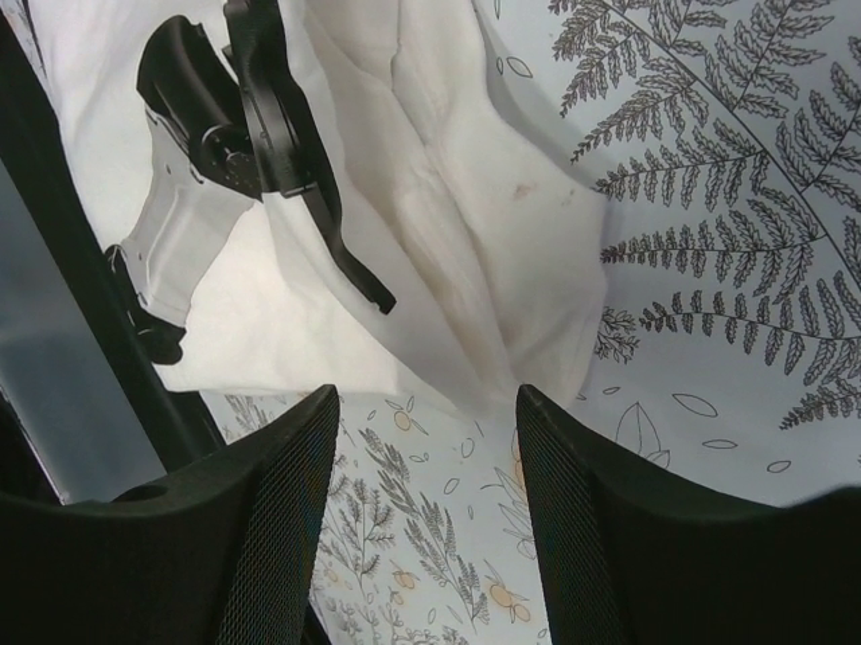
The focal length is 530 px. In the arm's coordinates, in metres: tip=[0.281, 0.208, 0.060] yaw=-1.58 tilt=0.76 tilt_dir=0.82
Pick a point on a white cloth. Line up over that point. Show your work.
White cloth: at (476, 231)
Spot straight below the gripper: (452, 378)
Error right in the image ≈ -0.002 m
Error up in the image ≈ 0.041 m
Image right, in the arm's axes = (cos(yaw), sin(yaw)) = (cos(-1.58), sin(-1.58)) = (-0.009, -1.000)
Image up, in the arm's axes = (-sin(yaw), cos(yaw)) = (1.000, -0.009)
Move = error right × image right + error up × image up = -0.002 × (-0.009, -1.000) + 0.041 × (1.000, -0.009) = (0.041, 0.002) m
Target = tip + move = (0.281, 0.208) + (0.041, 0.002) = (0.322, 0.210) m
Distance to move = √(0.041² + 0.002²) = 0.041 m
Lined up before the move (within 0.02 m)? 0.041 ≥ 0.02, so no
